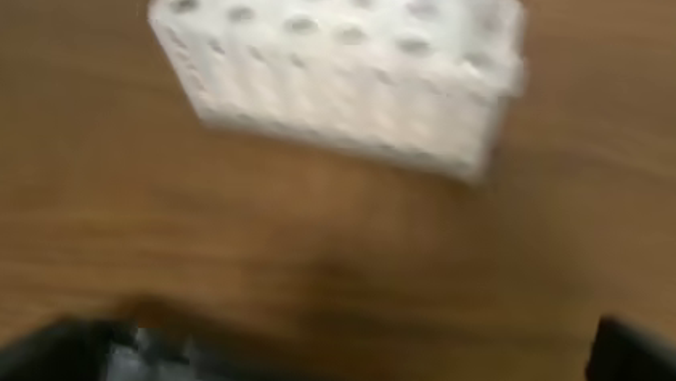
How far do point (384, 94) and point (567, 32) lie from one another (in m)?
0.170

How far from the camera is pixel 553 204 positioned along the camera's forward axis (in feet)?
0.980

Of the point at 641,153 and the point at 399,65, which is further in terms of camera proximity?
the point at 641,153

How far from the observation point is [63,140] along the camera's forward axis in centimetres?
34.1

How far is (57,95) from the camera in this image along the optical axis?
35.8cm

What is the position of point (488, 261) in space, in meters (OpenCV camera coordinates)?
(0.083, 0.039, 0.287)

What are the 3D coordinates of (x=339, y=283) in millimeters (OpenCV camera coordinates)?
(1, 51, 287)

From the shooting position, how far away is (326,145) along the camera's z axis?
32.6 centimetres

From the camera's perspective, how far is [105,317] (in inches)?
11.29

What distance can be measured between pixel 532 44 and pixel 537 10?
32 millimetres

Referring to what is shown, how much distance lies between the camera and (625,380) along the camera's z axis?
0.080 meters

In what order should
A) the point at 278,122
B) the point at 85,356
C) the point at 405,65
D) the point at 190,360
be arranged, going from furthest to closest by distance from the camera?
the point at 278,122
the point at 190,360
the point at 405,65
the point at 85,356

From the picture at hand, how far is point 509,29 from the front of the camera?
0.798 ft

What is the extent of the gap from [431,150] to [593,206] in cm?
9.8

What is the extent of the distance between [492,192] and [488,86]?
88mm

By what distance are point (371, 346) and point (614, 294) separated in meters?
0.131

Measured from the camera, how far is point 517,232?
0.961 ft

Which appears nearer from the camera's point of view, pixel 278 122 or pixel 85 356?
pixel 85 356

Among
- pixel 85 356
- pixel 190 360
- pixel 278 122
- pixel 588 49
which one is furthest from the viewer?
pixel 588 49

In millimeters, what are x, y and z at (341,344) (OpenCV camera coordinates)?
(2, 80, 272)

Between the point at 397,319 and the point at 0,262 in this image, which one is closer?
the point at 397,319

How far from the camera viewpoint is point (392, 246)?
0.966 feet

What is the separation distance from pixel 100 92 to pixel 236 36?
148 millimetres
